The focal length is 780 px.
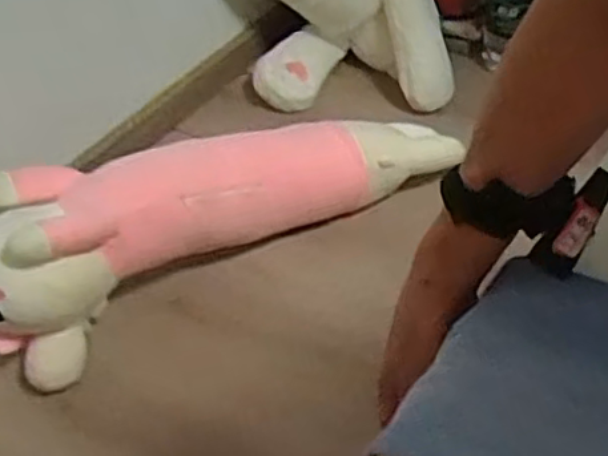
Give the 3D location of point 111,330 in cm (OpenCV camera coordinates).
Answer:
(-24.4, 14.0, 110.8)

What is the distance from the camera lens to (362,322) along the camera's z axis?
104.0cm

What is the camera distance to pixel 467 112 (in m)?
1.420

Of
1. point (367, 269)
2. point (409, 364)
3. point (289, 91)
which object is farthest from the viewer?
point (289, 91)

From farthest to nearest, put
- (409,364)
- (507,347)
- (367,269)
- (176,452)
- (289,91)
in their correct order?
(289,91) > (367,269) > (176,452) > (409,364) > (507,347)

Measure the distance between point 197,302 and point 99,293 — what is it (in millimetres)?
144

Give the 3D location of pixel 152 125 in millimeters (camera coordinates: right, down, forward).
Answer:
(-236, -164, 1396)

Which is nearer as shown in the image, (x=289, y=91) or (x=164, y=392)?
(x=164, y=392)

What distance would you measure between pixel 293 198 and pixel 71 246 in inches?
11.57

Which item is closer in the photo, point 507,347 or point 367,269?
point 507,347

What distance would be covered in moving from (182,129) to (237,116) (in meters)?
0.120

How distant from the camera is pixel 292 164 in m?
1.107

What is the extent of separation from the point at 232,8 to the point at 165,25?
0.125 metres

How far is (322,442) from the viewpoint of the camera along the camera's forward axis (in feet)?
3.157

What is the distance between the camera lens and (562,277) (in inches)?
19.34

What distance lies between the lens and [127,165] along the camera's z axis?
106.7cm

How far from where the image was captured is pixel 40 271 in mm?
975

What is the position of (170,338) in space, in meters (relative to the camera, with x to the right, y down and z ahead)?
(-0.165, 0.148, 1.076)

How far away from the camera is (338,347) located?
102.5 cm

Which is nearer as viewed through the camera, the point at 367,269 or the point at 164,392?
the point at 164,392

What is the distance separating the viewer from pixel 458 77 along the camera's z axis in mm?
1432

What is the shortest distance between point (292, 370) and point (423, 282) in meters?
0.555

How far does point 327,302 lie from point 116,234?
27.7 cm
